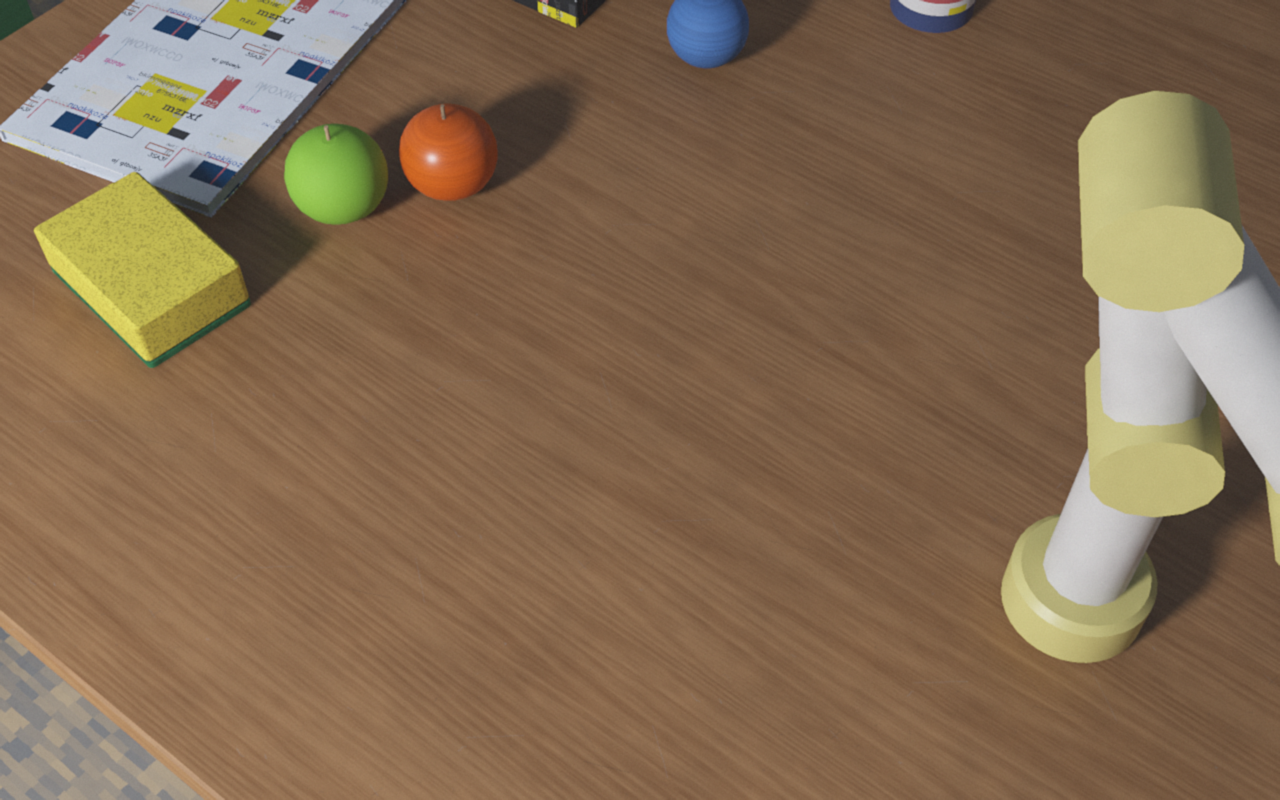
Camera distance of the sponge at pixel x=144, y=268? 34.3 inches.
Estimate the camera's range to the ball at pixel x=707, y=31. 39.2 inches.
Does the spot at x=962, y=69 fall at a range of less than 30 inches from the camera? No.
What distance is the spot at x=200, y=11 from the camera at? 41.7 inches.
Can you estimate how far the ball at pixel x=707, y=31 is from the spot at x=173, y=108? 14.2 inches.
the depth at the spot at x=1067, y=157? 38.7 inches.
